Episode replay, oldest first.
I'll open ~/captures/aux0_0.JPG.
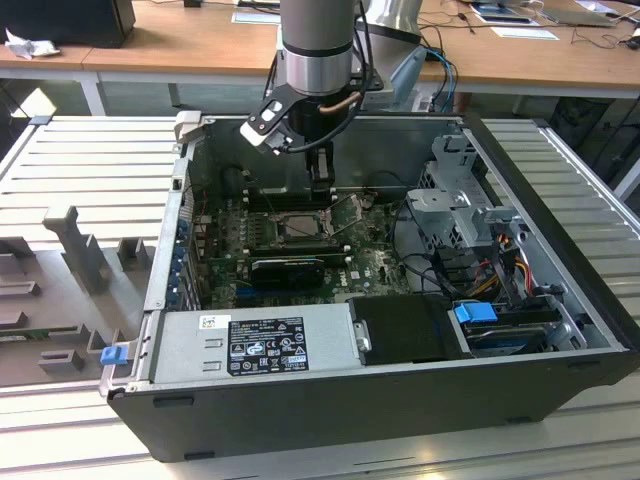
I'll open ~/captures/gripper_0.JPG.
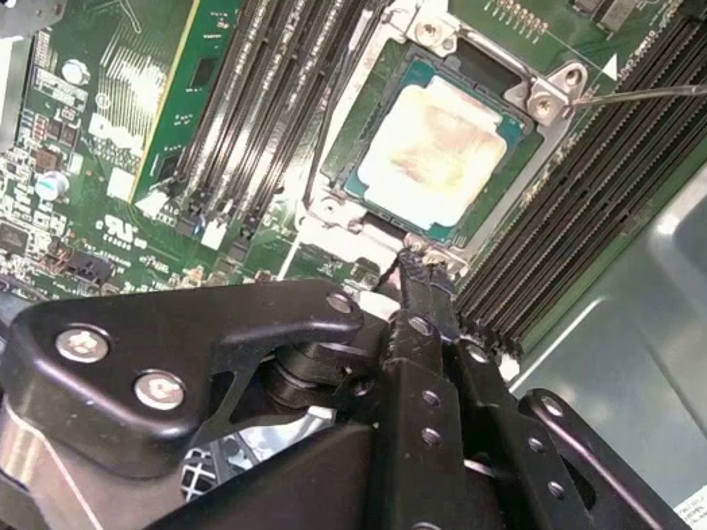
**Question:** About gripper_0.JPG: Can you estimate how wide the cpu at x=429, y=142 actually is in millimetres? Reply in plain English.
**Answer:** From the image, the width of the cpu at x=429, y=142 is estimated at 43 millimetres.

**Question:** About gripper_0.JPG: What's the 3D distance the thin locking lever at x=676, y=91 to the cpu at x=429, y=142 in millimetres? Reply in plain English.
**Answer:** The thin locking lever at x=676, y=91 and the cpu at x=429, y=142 sit about 85 millimetres from each other.

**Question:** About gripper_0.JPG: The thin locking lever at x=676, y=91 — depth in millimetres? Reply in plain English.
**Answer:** The scene depth at the thin locking lever at x=676, y=91 is 179 millimetres.

